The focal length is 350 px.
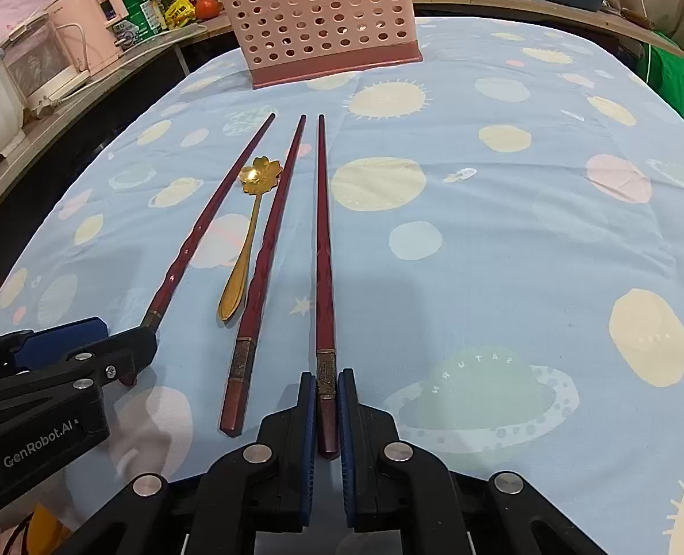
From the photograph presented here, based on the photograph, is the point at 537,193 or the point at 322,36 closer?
the point at 537,193

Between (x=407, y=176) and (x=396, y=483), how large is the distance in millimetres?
164

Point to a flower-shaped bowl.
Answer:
[246,232]

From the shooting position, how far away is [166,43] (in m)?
0.503

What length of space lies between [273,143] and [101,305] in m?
0.166

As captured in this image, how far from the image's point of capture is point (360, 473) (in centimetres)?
6.8

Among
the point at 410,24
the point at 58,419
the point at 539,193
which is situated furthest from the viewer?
the point at 410,24

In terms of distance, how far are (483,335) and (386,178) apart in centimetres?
10.7

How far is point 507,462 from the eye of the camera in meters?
0.097

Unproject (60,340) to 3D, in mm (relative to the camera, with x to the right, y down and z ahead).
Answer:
(-139, 29, 133)

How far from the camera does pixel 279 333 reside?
14.6 cm

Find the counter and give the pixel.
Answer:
[123,62]

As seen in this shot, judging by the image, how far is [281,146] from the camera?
0.798 feet

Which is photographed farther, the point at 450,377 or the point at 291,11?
the point at 291,11

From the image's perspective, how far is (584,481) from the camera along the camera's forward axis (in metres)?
0.084

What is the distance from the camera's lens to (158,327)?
0.527 feet

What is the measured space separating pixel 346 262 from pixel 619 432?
137 mm

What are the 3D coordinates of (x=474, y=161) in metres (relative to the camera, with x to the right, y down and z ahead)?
(0.078, -0.069, 0.192)

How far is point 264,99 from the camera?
1.030ft
